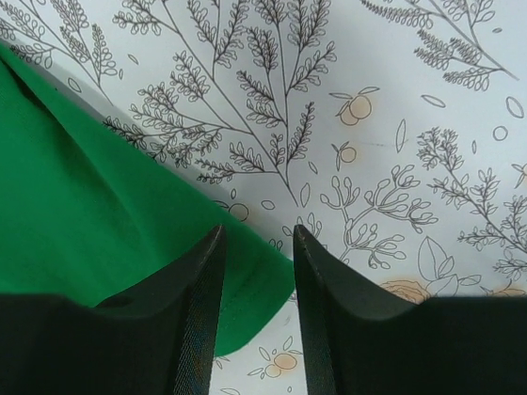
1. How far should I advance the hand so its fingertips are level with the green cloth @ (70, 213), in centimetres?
Approximately 0.9 centimetres.
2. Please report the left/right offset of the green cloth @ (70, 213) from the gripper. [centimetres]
Left: 7.9 centimetres.
